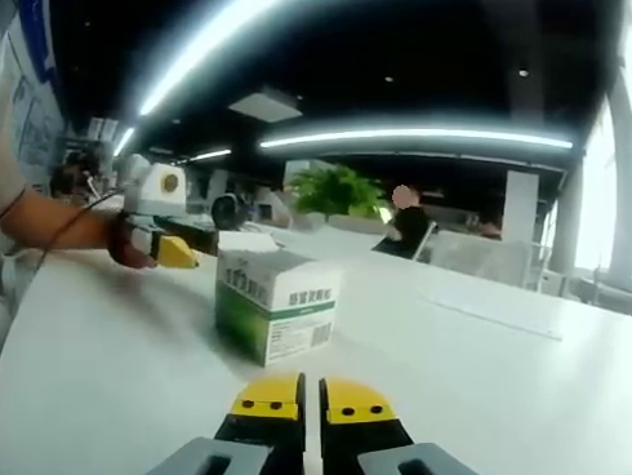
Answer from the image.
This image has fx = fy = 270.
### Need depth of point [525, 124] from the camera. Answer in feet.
Estimated at 8.5 ft.

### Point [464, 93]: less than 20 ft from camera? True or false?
true

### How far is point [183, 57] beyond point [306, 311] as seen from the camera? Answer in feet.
Point [183, 57] sits 7.5 ft further back.

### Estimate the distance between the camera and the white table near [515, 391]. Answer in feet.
The depth is 0.5 ft.

